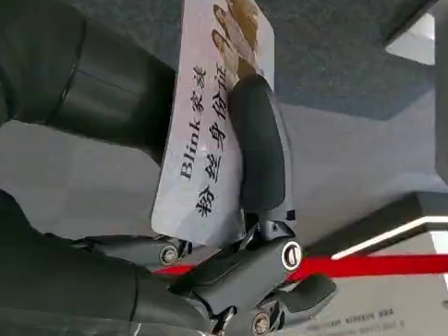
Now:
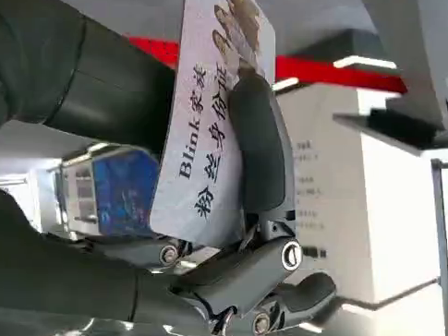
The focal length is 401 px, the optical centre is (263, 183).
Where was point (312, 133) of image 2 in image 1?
[392, 298]
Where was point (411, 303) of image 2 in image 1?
out of view
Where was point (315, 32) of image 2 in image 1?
[380, 198]
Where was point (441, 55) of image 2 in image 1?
out of view
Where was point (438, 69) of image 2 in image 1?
out of view
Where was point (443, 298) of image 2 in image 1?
out of view
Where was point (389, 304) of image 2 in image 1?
out of view
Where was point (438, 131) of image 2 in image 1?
out of view
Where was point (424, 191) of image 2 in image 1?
out of view
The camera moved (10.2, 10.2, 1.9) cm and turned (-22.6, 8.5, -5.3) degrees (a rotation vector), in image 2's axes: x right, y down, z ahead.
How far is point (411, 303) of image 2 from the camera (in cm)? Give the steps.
In image 1: out of view, so can't triangulate
Depth ~ 349.3 cm
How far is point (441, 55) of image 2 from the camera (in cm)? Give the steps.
In image 1: out of view, so can't triangulate
Depth ~ 109.7 cm
